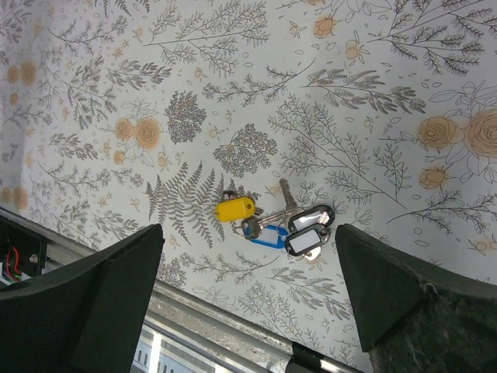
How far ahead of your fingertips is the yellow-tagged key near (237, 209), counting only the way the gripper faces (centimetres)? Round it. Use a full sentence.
The axial distance from the jaws to the yellow-tagged key near (237, 209) is 12 cm.

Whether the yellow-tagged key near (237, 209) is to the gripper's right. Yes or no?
no

